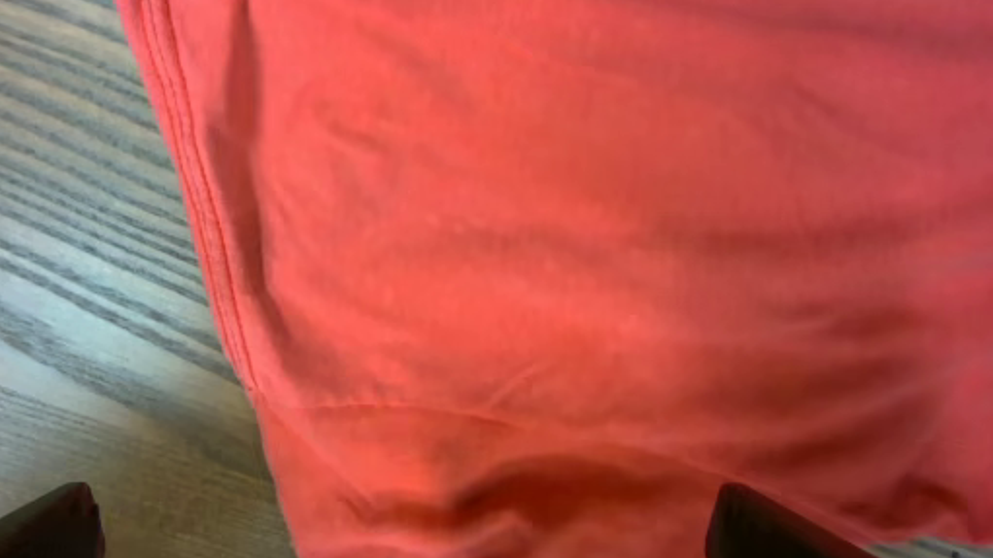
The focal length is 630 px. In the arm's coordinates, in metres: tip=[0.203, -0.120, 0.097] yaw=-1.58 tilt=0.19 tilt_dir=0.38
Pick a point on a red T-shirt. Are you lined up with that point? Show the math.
Red T-shirt: at (205, 236)
Spot straight below the gripper: (431, 302)
Offset right in the picture ≈ -0.072 m
Offset up in the picture ≈ 0.019 m
Picture right, in the arm's axes = (cos(yaw), sin(yaw)) = (cos(-1.58), sin(-1.58)) = (-0.009, -1.000)
Picture up, in the arm's axes = (-sin(yaw), cos(yaw)) = (1.000, -0.009)
Move = offset right × picture right + offset up × picture up = -0.072 × (-0.009, -1.000) + 0.019 × (1.000, -0.009) = (0.020, 0.072) m
New position = tip + move = (0.203, -0.120) + (0.020, 0.072) = (0.223, -0.048) m
Length of the move = √(0.020² + 0.072²) = 0.075 m
Lined up (within 0.02 m)? 0.075 ≥ 0.02, so no
